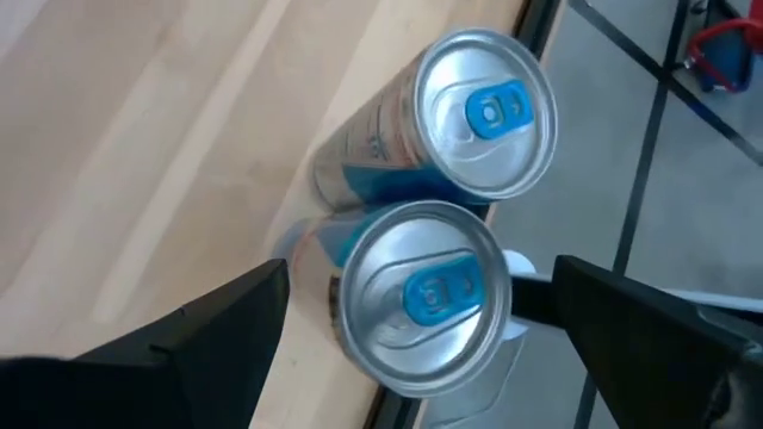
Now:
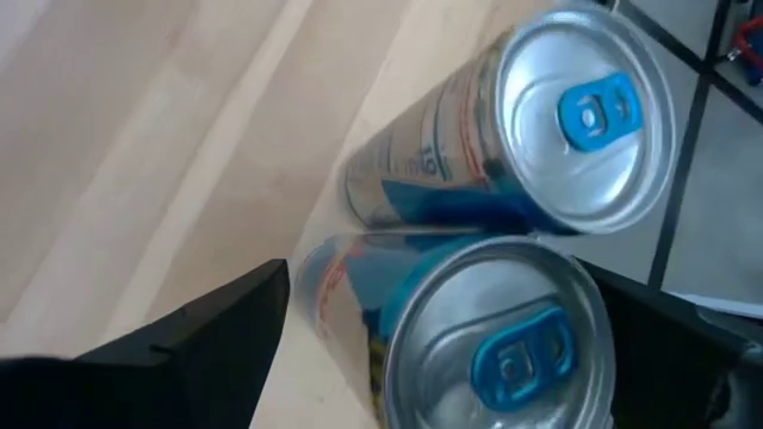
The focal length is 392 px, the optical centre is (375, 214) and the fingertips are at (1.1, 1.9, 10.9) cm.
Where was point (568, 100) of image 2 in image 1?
[473, 100]
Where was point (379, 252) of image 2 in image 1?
[337, 220]
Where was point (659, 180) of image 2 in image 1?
[549, 162]
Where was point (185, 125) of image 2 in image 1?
[169, 120]
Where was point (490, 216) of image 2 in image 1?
[420, 190]
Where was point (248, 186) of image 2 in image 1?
[227, 174]
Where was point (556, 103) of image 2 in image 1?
[464, 102]
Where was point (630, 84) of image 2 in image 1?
[524, 88]
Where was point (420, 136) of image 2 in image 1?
[368, 128]
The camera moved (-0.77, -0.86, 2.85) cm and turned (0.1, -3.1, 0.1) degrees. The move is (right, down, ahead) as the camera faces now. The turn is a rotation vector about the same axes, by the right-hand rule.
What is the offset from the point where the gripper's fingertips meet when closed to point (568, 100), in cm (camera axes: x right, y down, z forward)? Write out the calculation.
Same point in image 1: (473, 100)
Lens distortion: small
Corrected for the turn = (473, 100) rotated by (-0.1, 3.1, -0.1) degrees = (496, 99)
Shift in x = 496 − 568 = -72 px
Pixels from centre = 496 − 375 = 121 px
Depth = (focal length × move right − pixels from centre × move ahead) ÷ shift = (392 × (-0.77) − 121 × 2.85) ÷ (-72) = (-301.84 − 344.85) ÷ (-72) = -646.69 ÷ (-72) = 9.0 cm
Right of the camera = (x − centre x) × depth ÷ focal length = (568 − 375) × 9.0 ÷ 392 = 4.4 cm
Down from the camera = (y − centre y) × depth ÷ focal length = (100 − 214) × 9.0 ÷ 392 = -2.6 cm
Offset = (right, down, depth) − fingertips = (4.4, -2.6, 9.0) − (1.1, 1.9, 10.9) = (3.3, -4.5, -1.9) cm
Is that point where the fingertips would close? no
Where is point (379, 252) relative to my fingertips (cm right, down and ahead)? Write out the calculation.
Same point in image 1: (337, 220)
Lens distortion: small
Corrected for the turn = (337, 220) rotated by (-0.1, 3.1, -0.1) degrees = (358, 221)
Shift in y = 221 − 252 = -31 px
Pixels from centre = 221 − 214 = 7 px
Depth = (focal length × move down − pixels from centre × move ahead) ÷ shift = (392 × (-0.86) − 7 × 2.85) ÷ (-31) = (-337.12 − 19.95) ÷ (-31) = -357.07 ÷ (-31) = 11.5 cm
Right of the camera = (x − centre x) × depth ÷ focal length = (379 − 375) × 11.5 ÷ 392 = 0.1 cm
Down from the camera = (y − centre y) × depth ÷ focal length = (252 − 214) × 11.5 ÷ 392 = 1.1 cm
Offset = (right, down, depth) − fingertips = (0.1, 1.1, 11.5) − (1.1, 1.9, 10.9) = (-1.0, -0.8, 0.6) cm
Is that point where the fingertips would close? maybe
